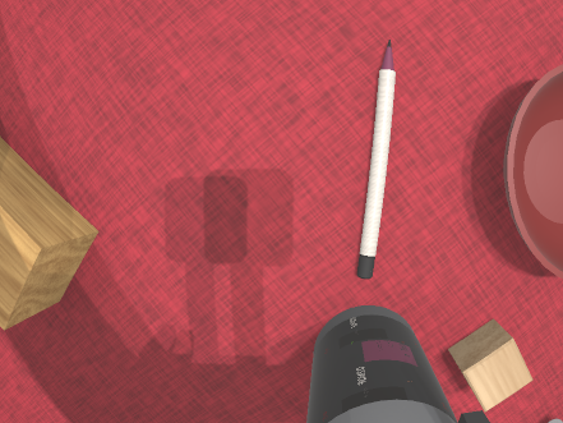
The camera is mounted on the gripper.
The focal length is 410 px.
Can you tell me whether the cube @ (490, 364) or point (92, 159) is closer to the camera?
cube @ (490, 364)

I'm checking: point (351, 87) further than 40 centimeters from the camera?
No

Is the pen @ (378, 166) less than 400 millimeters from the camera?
Yes

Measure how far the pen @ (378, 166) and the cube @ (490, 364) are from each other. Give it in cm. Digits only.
11.2

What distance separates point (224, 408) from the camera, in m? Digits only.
0.224

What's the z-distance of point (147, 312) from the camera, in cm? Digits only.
22.2

